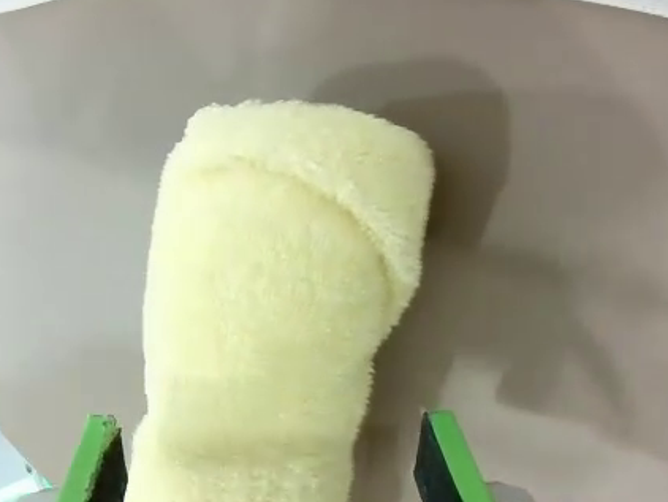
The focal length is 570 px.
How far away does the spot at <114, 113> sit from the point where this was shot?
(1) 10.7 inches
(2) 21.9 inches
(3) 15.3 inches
1
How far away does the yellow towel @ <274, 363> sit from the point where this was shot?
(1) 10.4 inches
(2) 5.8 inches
2
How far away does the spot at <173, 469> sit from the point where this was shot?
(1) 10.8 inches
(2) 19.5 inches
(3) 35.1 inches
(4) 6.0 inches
4
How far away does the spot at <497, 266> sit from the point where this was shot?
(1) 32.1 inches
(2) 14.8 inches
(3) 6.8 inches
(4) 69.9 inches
3
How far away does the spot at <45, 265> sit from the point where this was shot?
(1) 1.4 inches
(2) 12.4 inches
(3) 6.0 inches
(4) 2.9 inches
2
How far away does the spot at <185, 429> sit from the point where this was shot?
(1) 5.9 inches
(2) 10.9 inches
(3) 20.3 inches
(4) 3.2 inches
1
